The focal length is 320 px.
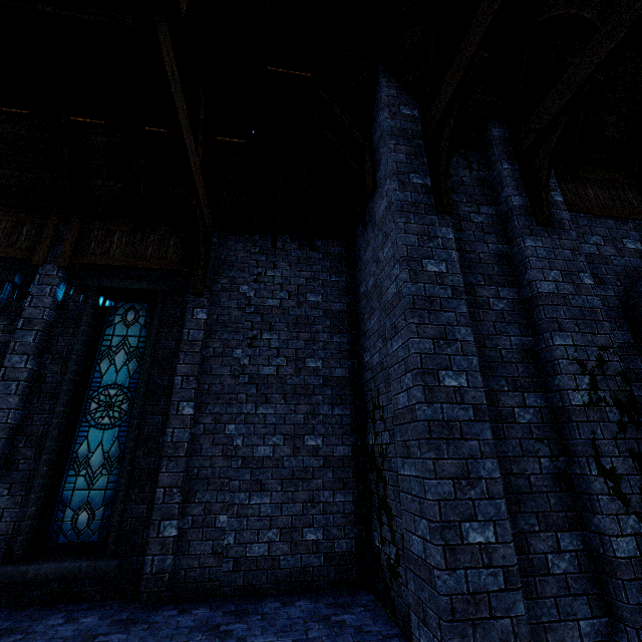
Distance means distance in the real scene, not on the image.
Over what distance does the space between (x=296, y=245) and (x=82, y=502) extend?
662 centimetres

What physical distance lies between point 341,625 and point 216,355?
15.6ft

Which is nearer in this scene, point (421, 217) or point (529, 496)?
point (529, 496)

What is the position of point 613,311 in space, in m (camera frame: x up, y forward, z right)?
(0.14, 4.79, 4.36)

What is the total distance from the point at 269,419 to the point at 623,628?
5.17 metres

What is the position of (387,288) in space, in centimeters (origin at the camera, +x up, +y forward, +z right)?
(47, 463, 96)

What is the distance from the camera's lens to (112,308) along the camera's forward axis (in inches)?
278

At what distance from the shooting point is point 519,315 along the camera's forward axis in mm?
4488

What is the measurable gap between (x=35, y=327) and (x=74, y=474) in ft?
9.44

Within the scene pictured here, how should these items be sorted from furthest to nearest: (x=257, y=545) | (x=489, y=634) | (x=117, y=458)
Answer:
(x=117, y=458) → (x=257, y=545) → (x=489, y=634)

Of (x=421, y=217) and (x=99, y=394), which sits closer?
(x=421, y=217)

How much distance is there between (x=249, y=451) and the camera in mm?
6023

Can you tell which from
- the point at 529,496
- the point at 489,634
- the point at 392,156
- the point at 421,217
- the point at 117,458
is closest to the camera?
the point at 489,634

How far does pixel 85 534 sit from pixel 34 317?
13.4ft

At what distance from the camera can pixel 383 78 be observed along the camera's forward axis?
554cm

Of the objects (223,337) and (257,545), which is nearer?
(257,545)

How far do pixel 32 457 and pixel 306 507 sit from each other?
4.89 meters

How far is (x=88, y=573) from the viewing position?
504cm

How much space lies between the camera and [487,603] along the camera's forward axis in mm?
2887

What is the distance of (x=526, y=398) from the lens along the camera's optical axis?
4.03 m

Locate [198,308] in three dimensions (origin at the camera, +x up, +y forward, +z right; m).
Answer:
(0.27, 6.83, -2.62)

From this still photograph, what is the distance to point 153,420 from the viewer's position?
614 centimetres

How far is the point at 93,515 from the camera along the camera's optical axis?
565cm
